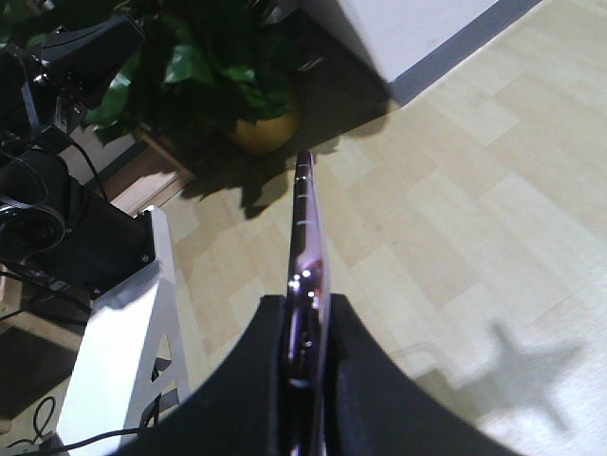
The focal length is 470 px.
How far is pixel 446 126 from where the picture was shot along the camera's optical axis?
139.7 cm

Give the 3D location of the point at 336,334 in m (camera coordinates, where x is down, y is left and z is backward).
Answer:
(0.025, -0.007, -0.095)

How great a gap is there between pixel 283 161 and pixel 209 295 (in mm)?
546

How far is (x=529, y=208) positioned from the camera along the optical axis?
1162mm

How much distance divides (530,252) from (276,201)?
82.4 cm

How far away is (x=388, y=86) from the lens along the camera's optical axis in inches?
61.03

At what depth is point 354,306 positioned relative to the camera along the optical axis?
124.6 cm

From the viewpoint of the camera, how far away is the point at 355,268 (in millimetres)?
1326

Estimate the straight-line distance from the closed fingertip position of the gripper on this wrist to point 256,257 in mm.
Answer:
1435

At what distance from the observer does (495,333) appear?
3.490 ft

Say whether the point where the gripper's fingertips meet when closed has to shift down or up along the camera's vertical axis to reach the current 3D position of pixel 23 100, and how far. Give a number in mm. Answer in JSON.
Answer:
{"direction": "up", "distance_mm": 117}

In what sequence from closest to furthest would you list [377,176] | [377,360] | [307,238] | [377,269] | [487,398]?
[377,360], [307,238], [487,398], [377,269], [377,176]

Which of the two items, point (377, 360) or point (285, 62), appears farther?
point (285, 62)

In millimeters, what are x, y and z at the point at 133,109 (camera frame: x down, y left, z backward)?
(-283, 466, -1295)

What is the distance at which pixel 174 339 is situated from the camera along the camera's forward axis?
0.52 m

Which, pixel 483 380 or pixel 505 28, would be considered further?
pixel 505 28

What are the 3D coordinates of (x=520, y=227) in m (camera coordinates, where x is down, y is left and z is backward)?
(0.035, -0.526, -1.151)

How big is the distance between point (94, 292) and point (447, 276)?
2.852 ft

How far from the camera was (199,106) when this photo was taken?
140.1cm

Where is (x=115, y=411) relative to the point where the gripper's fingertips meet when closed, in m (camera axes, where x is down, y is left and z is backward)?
(0.158, 0.178, -0.328)

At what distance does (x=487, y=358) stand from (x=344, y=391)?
1091mm

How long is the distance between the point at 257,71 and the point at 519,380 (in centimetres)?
101.1

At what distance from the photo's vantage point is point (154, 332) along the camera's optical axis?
1.672ft

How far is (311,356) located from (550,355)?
3.510 feet

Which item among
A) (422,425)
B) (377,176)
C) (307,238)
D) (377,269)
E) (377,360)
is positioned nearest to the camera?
(422,425)

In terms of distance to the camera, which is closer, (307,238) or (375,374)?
(375,374)

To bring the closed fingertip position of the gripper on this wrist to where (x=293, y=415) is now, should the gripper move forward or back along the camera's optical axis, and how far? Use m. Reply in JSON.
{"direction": "back", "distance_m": 0.028}
